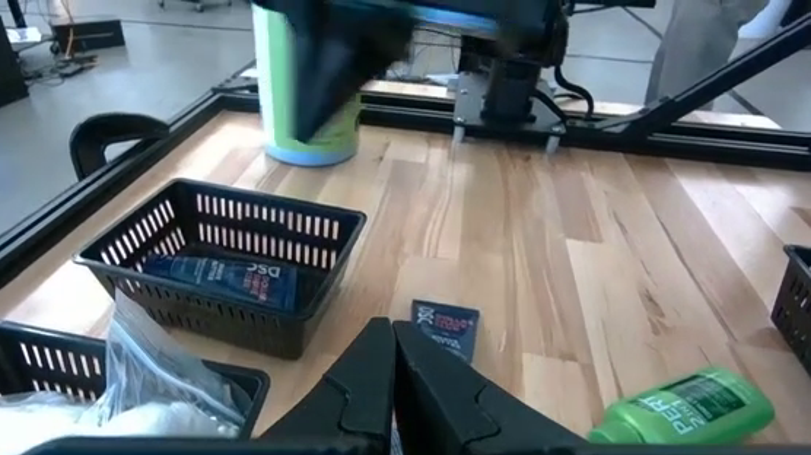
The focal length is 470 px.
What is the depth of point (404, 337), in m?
0.09
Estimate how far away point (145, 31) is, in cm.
454.8
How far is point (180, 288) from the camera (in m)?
0.27
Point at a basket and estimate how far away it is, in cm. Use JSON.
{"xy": [203, 219], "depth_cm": 35.8}
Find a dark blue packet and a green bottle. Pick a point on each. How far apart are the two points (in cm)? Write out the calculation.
Dark blue packet: pixel (258, 283), depth ~ 30.7 cm
Green bottle: pixel (709, 409), depth ~ 23.7 cm
Gap across the image ~ 24.9 cm
Depth gap = 30.7 - 23.7 = 7.0 cm
Distance = sqrt(gap across the image**2 + depth gap**2) = sqrt(24.9**2 + 7.0**2) = 25.9 cm
